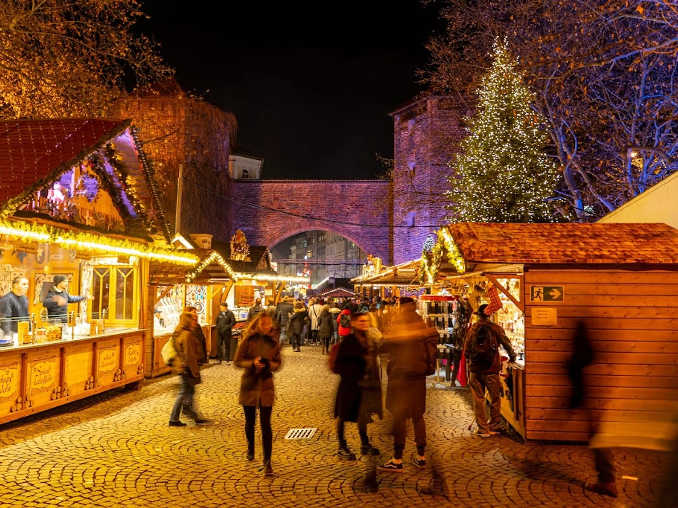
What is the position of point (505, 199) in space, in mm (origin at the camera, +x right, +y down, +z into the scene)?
(6170, -2039, 20962)

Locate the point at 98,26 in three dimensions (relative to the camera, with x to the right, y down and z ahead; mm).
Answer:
(-4993, -4728, 11592)

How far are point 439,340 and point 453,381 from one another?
1.25m

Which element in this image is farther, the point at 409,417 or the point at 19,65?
the point at 19,65

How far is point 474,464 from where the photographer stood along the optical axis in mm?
5875

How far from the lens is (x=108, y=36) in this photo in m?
11.6

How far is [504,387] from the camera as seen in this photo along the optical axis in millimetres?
7804

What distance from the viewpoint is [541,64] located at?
9.92 meters

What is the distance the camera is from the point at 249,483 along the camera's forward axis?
5144 millimetres

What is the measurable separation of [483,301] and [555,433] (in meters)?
3.46

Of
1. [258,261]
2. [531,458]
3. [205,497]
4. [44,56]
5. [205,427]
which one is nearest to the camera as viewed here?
[205,497]

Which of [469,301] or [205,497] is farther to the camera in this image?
[469,301]

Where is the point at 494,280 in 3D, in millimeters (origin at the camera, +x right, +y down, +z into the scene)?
(1923, 330, 7017)

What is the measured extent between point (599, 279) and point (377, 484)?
3592 millimetres

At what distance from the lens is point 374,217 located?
41485 mm

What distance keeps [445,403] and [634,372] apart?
3455mm

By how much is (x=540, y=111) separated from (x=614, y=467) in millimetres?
14270

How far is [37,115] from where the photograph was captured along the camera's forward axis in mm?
14298

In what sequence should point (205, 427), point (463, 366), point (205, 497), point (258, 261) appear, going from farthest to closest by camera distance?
1. point (258, 261)
2. point (463, 366)
3. point (205, 427)
4. point (205, 497)

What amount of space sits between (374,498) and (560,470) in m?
2.06

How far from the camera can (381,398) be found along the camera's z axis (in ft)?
18.6

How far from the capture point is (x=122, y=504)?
4.60m
